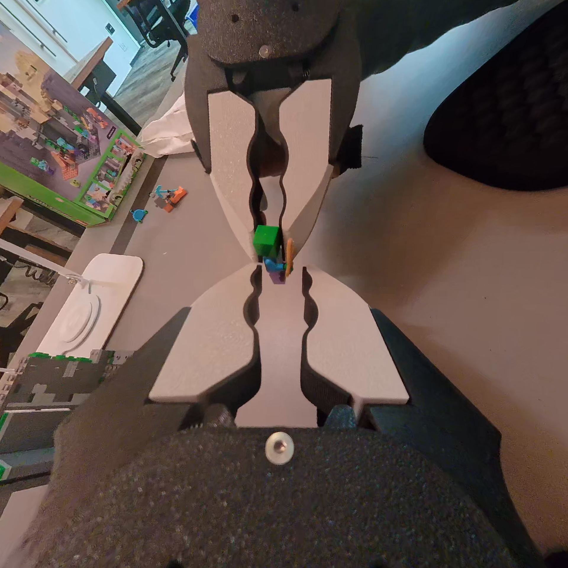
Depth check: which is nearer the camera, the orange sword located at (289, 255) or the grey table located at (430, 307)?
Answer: The orange sword, it seems.
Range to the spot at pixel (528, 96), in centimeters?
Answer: It's roughly 17.5 cm from the lens.
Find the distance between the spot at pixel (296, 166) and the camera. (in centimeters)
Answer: It's 12.4 cm away.
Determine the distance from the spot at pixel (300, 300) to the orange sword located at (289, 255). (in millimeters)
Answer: Somewhere around 101 mm.
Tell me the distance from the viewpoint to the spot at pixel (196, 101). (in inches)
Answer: That's 5.1 in.
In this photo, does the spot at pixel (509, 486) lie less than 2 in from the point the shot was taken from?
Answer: No.
